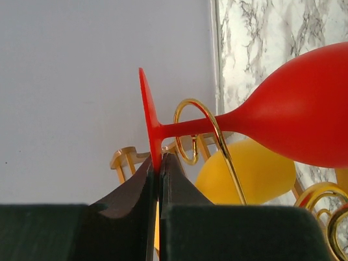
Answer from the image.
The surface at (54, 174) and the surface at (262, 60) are 19.3in apart.
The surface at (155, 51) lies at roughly 23.2in from the camera.
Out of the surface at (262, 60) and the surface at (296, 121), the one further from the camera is the surface at (262, 60).
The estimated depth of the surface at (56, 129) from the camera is 20.2in.
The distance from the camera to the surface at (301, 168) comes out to 19.3in.
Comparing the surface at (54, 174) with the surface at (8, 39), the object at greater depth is the surface at (54, 174).
